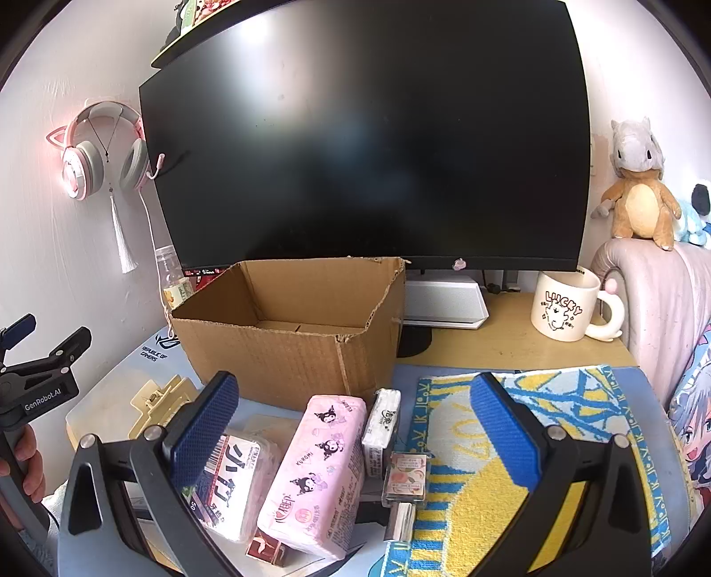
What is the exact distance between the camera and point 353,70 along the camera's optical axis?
21.5 centimetres

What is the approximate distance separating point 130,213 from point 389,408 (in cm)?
55.9

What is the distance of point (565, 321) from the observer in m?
0.277

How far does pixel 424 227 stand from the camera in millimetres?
299

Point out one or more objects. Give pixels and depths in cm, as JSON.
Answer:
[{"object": "yellow-blue towel", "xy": [489, 470], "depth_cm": 16.7}, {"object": "small white tissue packet", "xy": [381, 426], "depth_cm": 16.1}, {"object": "pink Kuromi tissue pack", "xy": [315, 475], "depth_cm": 12.9}, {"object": "small perfume bottle", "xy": [405, 481], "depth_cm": 15.7}, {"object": "black monitor", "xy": [368, 147], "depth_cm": 26.1}, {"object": "Lucky mug", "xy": [564, 306], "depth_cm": 27.3}]

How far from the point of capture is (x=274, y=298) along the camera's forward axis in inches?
15.18

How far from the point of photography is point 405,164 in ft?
0.867

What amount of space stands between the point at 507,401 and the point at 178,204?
1.505ft

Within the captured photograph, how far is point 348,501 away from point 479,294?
0.929 ft

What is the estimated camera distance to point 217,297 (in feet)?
1.088

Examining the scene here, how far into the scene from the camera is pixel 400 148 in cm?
25.5

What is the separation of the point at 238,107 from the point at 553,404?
1.589 ft

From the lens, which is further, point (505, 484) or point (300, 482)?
point (505, 484)

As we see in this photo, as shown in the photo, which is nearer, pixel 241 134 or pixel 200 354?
pixel 200 354

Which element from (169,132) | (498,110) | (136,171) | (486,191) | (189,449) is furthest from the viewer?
(136,171)

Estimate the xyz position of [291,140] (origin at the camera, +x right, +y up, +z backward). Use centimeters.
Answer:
(-7.1, 17.7, -27.1)

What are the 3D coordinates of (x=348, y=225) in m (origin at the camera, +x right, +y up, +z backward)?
(-0.006, 0.083, -0.317)

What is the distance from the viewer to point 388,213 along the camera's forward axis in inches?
11.75
